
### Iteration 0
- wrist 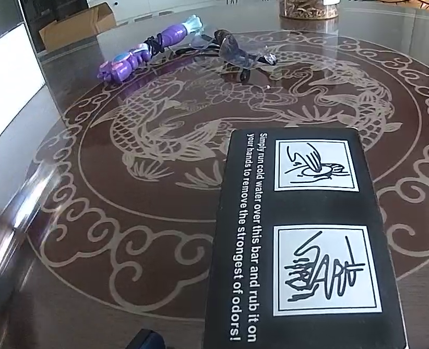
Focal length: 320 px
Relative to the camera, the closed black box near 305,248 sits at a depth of 9 cm.

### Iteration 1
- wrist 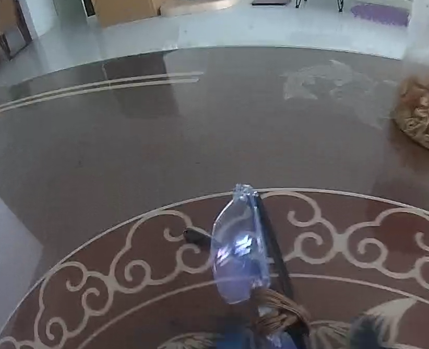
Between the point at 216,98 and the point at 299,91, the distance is 6 cm.
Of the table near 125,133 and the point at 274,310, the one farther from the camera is the table near 125,133.
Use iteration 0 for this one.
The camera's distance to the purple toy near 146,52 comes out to 32 cm.
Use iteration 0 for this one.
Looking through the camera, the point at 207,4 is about 257 cm away.
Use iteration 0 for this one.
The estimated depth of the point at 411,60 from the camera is 26 cm.
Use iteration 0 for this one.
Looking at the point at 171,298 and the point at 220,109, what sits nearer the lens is the point at 171,298.
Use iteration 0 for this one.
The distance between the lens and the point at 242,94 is 24 cm.
